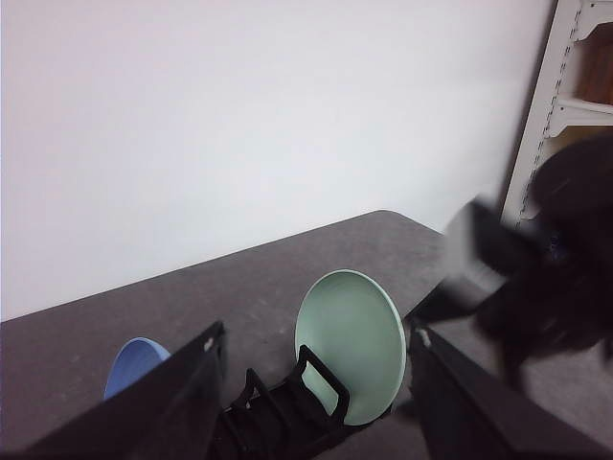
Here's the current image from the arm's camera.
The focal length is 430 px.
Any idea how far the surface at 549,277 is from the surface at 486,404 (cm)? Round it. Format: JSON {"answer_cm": 21}
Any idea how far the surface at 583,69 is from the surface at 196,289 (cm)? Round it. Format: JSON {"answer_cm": 139}
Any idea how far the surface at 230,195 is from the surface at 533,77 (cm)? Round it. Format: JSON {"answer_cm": 111}
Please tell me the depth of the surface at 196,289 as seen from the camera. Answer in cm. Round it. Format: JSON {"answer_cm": 84}
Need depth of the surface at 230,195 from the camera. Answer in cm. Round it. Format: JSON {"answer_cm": 91}
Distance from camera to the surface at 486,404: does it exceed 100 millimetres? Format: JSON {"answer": false}
